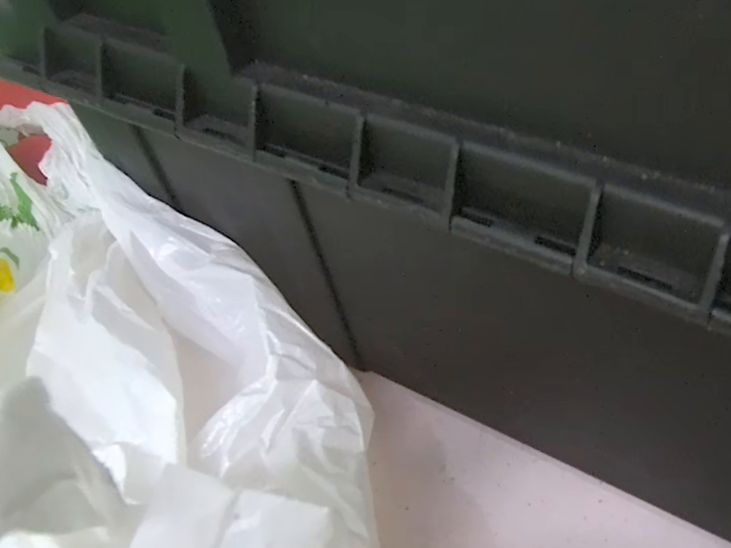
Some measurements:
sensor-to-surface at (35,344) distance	22.2 centimetres.
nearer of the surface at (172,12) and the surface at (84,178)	The surface at (172,12).
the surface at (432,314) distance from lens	18.8 centimetres.
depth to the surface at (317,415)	19.3 centimetres.
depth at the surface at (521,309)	15.8 centimetres.
